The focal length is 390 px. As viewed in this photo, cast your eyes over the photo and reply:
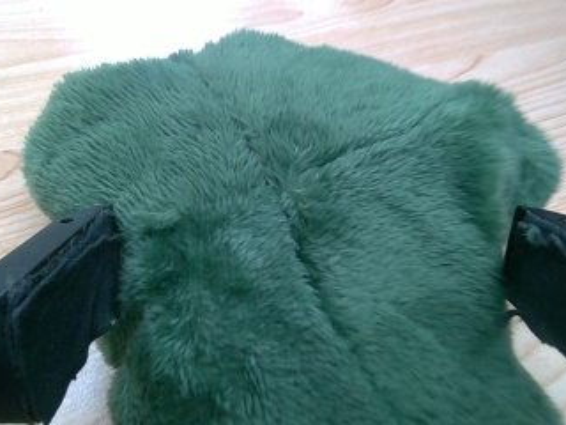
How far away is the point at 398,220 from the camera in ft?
0.291

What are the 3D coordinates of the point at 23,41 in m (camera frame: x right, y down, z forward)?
(-0.117, -0.077, 0.168)

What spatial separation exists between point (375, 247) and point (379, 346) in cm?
2.1

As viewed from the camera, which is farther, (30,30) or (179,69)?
(30,30)

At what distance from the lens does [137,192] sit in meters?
0.091

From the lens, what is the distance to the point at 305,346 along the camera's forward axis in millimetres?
73

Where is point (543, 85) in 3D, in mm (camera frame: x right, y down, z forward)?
(144, -70, 215)

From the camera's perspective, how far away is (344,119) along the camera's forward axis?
9.8 cm

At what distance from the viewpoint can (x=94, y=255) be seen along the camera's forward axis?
7.1 cm

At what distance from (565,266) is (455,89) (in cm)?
5.4

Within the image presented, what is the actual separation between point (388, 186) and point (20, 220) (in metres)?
0.119

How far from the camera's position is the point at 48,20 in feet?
0.582

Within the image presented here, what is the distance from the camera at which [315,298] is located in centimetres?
7.7

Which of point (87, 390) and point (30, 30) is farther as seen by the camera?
point (30, 30)

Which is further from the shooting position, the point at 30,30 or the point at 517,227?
the point at 30,30

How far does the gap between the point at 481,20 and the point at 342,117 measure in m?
0.201

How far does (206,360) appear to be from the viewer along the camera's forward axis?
7.2cm

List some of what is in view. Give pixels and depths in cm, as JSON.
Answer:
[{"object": "green plush toy", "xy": [294, 231], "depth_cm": 8.3}]
